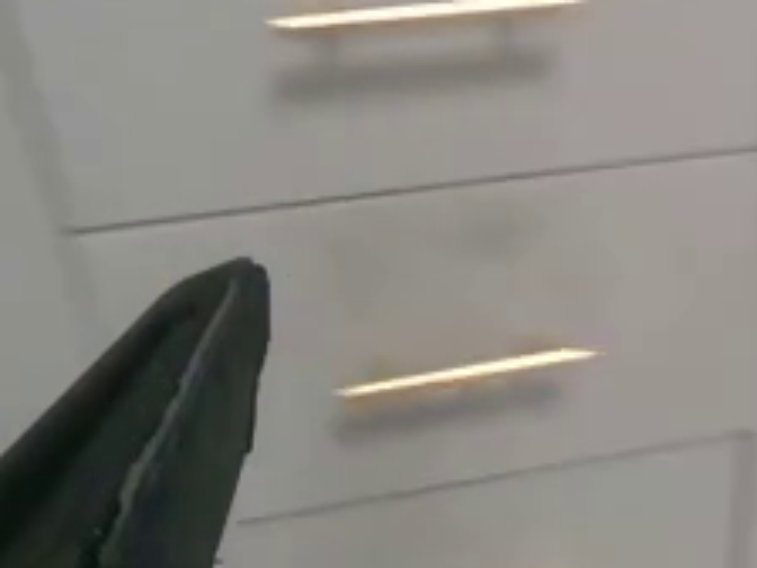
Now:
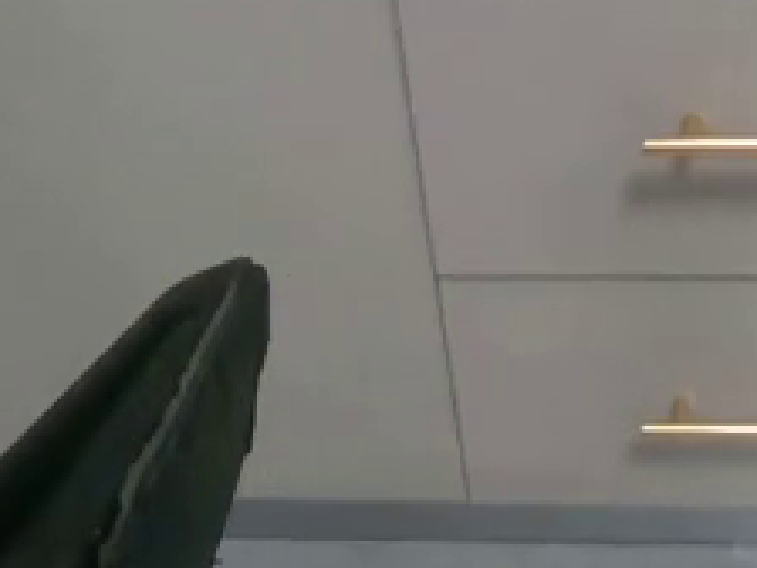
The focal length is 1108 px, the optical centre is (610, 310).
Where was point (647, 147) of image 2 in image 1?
[343, 395]
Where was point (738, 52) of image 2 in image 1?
[411, 303]
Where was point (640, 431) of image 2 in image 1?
out of view
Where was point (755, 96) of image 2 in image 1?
[432, 335]
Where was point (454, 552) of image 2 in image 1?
out of view
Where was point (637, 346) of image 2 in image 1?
[365, 564]
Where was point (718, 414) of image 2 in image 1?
out of view
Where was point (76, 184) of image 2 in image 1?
out of view
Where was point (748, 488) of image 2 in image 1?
out of view
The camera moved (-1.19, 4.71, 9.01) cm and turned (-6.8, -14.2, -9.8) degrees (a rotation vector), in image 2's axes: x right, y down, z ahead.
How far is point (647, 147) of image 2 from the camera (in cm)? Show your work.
Same point in image 1: (343, 395)
Lens distortion: small
With the camera's turn undone = (343, 395) rotated by (6.8, 14.2, 9.8) degrees = (623, 241)
Shift in y = 241 - 147 = 94 px
Pixels from centre = 241 - 310 = -69 px
Depth = (focal length * move down - pixels from centre * move ahead) / shift = (1108 * 4.71 - (-69) * 9.01) / 94 = (5218.68 - (-621.69)) / 94 = 5840.37 / 94 = 62.1 cm
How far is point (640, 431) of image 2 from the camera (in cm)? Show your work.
Same point in image 1: out of view, so can't triangulate
Estimated depth ~ 79.8 cm
